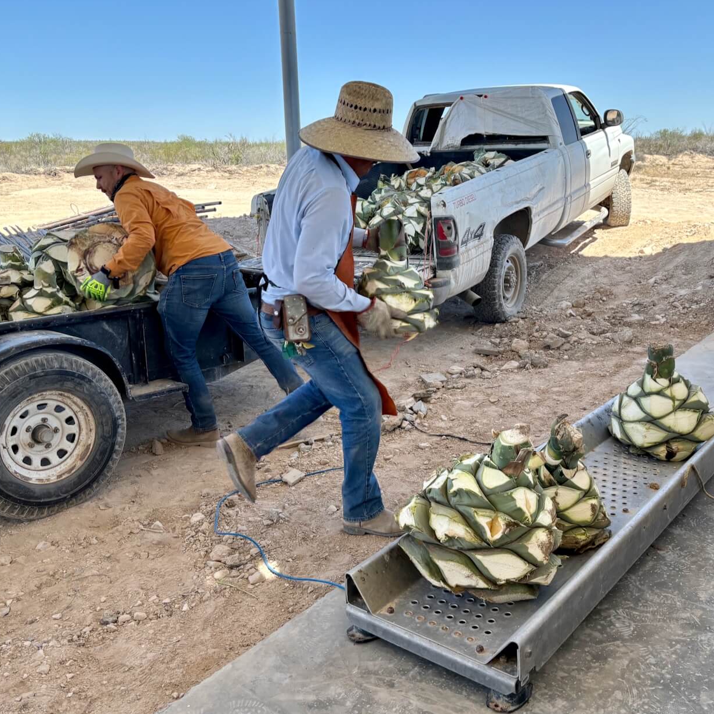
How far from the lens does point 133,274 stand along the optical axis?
486 centimetres

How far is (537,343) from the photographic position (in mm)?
7405

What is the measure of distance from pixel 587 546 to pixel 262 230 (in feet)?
16.9

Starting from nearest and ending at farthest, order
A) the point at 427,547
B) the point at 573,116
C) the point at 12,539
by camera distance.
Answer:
the point at 427,547
the point at 12,539
the point at 573,116

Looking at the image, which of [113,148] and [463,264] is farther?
[463,264]

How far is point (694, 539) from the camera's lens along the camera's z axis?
11.7ft

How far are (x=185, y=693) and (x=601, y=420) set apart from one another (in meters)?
2.74

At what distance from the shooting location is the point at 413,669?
277cm

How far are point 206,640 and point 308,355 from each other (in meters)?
1.36

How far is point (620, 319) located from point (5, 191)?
1960cm

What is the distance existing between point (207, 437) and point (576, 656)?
125 inches

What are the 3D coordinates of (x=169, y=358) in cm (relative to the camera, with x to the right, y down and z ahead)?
(-128, 1, 510)

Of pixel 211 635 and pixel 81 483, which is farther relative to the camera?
pixel 81 483

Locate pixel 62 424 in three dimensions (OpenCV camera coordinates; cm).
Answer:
(-173, 40, 439)

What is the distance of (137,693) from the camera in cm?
296

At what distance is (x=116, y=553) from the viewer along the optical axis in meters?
3.99

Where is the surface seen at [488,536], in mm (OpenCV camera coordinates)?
(474, 648, 2684)

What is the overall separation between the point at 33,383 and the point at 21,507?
0.71m

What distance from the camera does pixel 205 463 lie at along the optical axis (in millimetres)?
5017

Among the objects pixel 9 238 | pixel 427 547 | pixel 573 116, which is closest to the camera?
pixel 427 547

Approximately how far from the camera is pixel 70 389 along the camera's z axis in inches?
171

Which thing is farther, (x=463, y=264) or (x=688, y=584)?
(x=463, y=264)

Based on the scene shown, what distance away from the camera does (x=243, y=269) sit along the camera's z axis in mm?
5911
